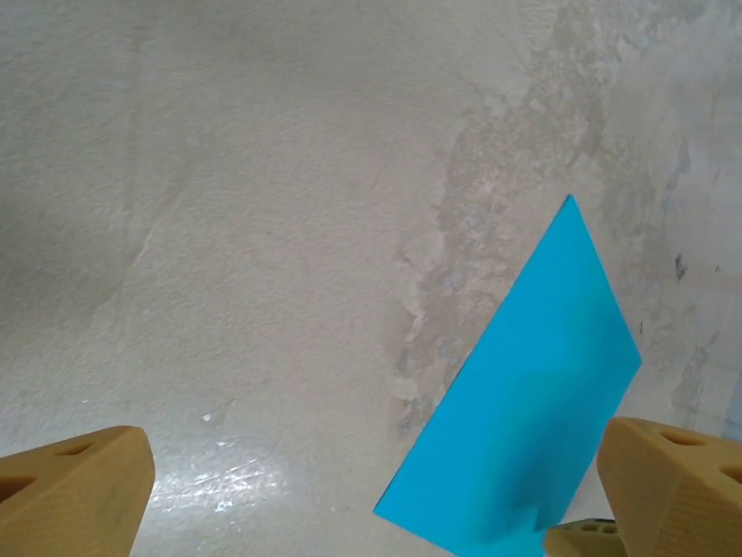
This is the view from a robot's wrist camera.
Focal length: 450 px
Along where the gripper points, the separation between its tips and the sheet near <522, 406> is 13.6 cm.
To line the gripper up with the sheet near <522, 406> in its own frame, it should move 9.0 cm to the right and 11.4 cm down.
